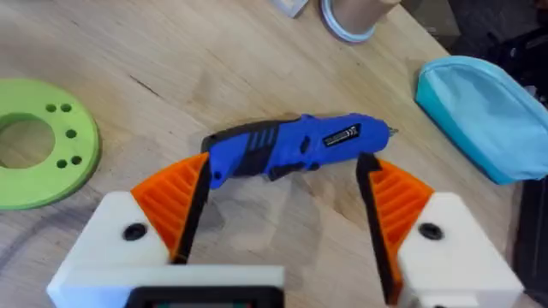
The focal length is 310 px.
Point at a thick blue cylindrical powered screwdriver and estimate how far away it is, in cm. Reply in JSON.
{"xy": [271, 148], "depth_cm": 26.4}
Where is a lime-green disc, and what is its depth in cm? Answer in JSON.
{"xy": [37, 185], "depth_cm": 20.4}
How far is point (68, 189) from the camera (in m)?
0.213
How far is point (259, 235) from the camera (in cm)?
28.7
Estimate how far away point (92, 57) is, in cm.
25.1
